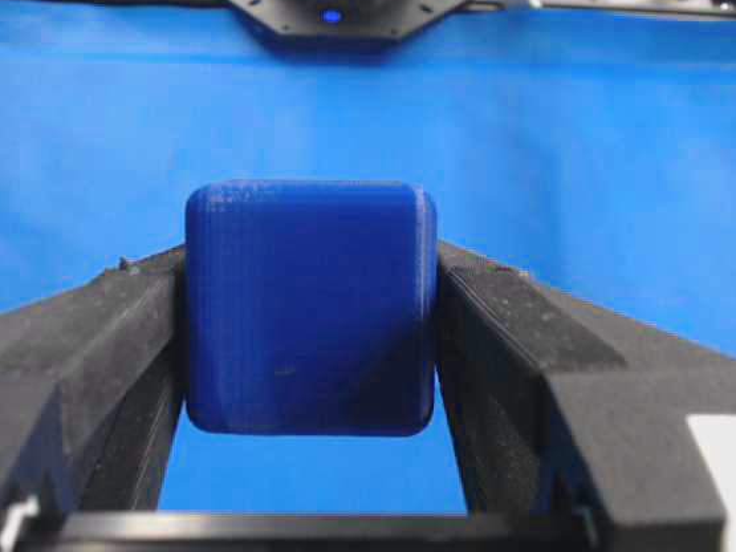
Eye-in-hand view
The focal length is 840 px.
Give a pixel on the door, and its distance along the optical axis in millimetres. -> Not in frame.
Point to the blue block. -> (310, 307)
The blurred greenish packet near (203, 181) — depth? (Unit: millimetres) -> Blurred greenish packet not visible.
